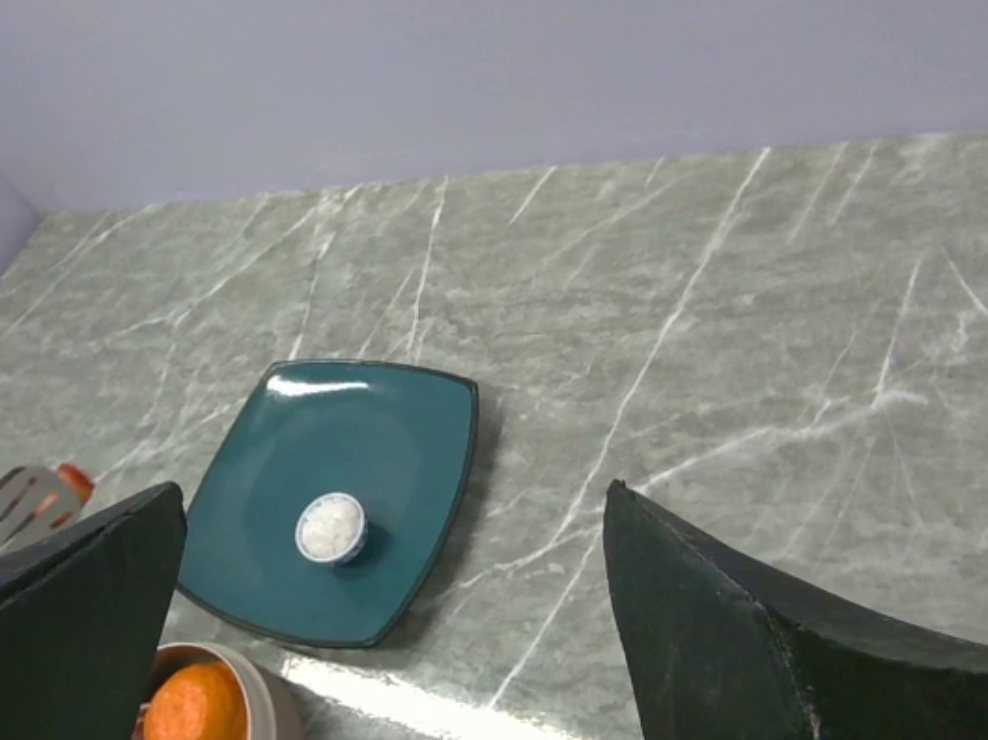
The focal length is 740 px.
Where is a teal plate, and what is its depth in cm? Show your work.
Position in the image: (378, 432)
Endpoints: (275, 638), (376, 363)
Apparent size = √((376 − 275)² + (638 − 363)²) = 293 px
Physical size ≈ 18.6 cm
Depth = focal length × physical size ÷ apparent size = 740 × 18.6 ÷ 293 = 47.0 cm
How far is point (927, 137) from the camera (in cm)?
44.7
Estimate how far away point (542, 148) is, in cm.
56.1
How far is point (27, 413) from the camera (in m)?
0.66
